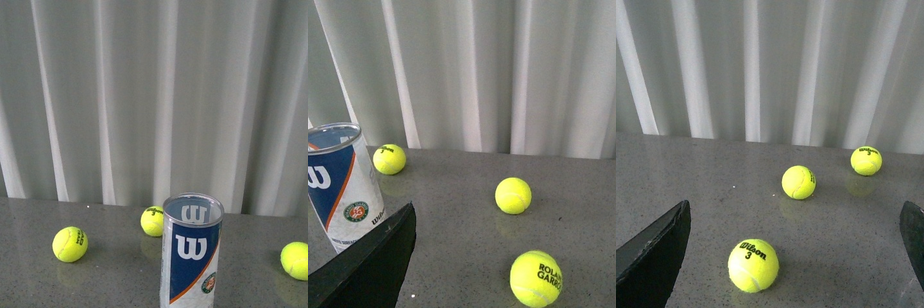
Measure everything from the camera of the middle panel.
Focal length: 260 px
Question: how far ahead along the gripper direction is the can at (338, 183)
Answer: 157 millimeters

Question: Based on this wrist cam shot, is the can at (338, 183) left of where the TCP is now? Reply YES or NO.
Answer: YES

